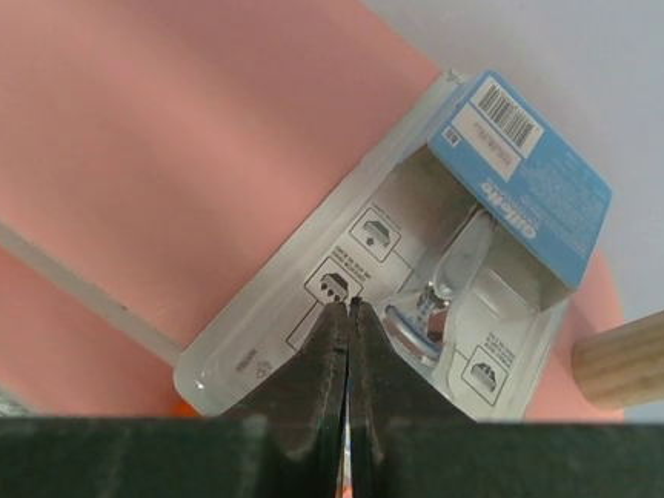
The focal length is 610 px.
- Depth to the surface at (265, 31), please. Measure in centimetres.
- 23.1 centimetres.
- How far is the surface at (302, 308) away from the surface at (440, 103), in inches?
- 4.7 inches.
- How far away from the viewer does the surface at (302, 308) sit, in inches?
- 7.4 inches.
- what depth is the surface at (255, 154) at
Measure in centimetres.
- 20.5 centimetres.
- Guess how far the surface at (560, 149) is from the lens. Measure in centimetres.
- 25.2 centimetres.
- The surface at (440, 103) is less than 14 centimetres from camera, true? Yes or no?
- No.
